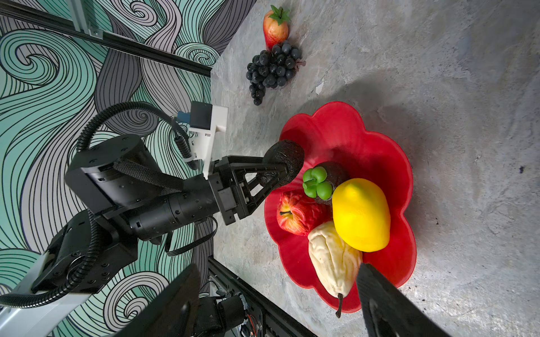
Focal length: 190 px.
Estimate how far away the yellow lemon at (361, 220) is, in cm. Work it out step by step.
Actual span ≈ 7.5 cm
Edge pixels: (358, 178), (364, 251)
Span in the image = √((364 − 358)² + (251 − 178)²) = 73 px
Depth = focal length × actual span / span in the image = 190 × 7.5 / 73 = 19.5 cm
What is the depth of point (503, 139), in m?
0.164
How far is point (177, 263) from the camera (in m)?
0.707
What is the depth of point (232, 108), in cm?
61.7
